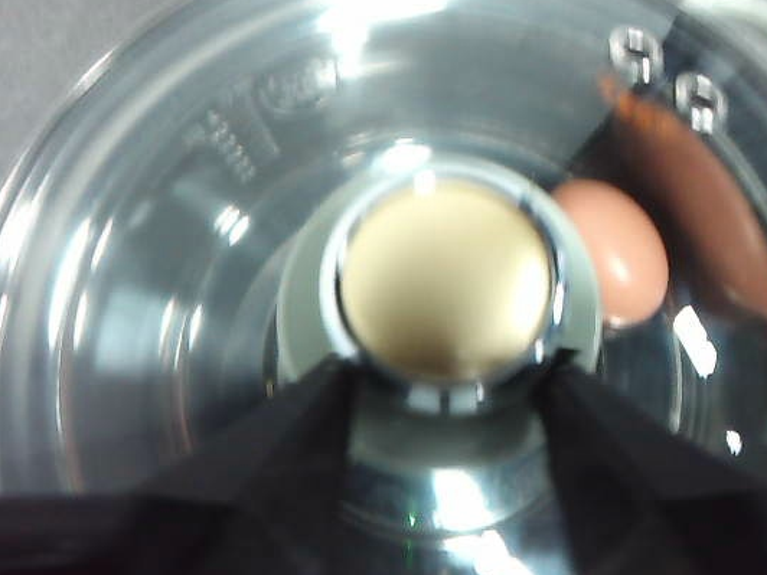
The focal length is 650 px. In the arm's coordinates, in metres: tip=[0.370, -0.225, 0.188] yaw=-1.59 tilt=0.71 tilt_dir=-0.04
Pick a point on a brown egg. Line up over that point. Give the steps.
Brown egg: at (613, 254)
Spot straight below the gripper: (445, 368)
Error right in the image ≈ 0.058 m
Error up in the image ≈ 0.051 m
Image right, in the arm's axes = (cos(yaw), sin(yaw)) = (cos(-1.59), sin(-1.59)) = (-0.019, -1.000)
Image up, in the arm's axes = (-sin(yaw), cos(yaw)) = (1.000, -0.019)
Move = error right · image right + error up · image up = 0.058 · (-0.019, -1.000) + 0.051 · (1.000, -0.019) = (0.050, -0.059) m
Goal = tip + move = (0.370, -0.225) + (0.050, -0.059) = (0.420, -0.284) m
Distance to move = √(0.050² + (-0.059)²) = 0.077 m
Lined up already (within 0.02 m)? 0.077 ≥ 0.02, so no
